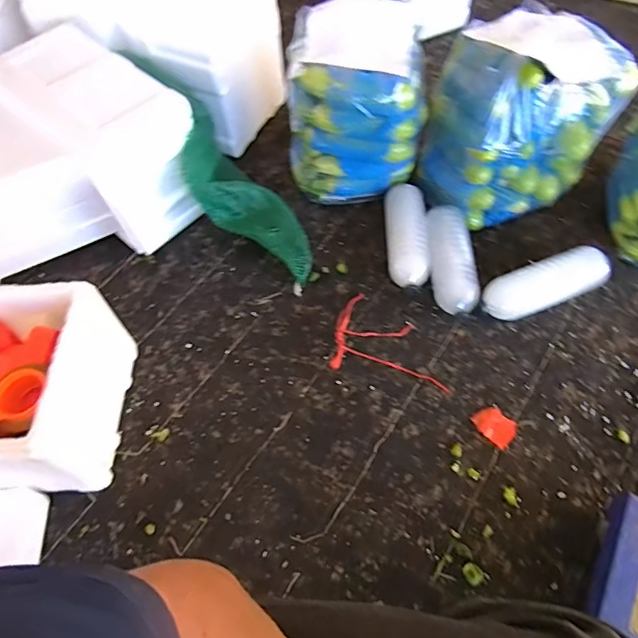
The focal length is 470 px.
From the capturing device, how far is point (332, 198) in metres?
1.074

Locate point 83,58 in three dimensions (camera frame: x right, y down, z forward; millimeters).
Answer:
(-466, -515, 933)

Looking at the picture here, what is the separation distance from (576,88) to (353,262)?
20.50 inches

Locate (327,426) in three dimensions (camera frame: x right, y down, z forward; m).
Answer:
(0.015, 0.195, 0.848)

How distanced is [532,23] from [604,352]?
63.3 centimetres

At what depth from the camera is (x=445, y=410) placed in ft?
2.770

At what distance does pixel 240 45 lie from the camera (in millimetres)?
1007

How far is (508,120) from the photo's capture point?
2.655 feet

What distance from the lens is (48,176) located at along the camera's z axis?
0.895m

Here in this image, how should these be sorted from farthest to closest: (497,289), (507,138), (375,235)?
(375,235), (497,289), (507,138)

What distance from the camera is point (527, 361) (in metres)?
0.882

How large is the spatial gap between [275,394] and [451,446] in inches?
13.10

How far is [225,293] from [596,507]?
796 mm

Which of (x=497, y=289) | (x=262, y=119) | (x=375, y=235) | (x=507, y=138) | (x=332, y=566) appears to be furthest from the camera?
(x=262, y=119)

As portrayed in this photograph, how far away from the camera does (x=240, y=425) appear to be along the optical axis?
866 millimetres

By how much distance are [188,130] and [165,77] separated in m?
0.225

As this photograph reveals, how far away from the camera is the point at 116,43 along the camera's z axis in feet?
3.429

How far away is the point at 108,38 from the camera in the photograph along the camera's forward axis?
1.071 m

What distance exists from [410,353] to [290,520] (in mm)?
368

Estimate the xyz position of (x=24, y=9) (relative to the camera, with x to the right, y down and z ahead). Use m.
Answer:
(-0.685, -0.721, 1.101)

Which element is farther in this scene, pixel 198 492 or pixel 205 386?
pixel 205 386

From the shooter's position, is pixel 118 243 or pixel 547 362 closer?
pixel 547 362

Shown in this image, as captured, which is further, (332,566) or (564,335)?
(564,335)
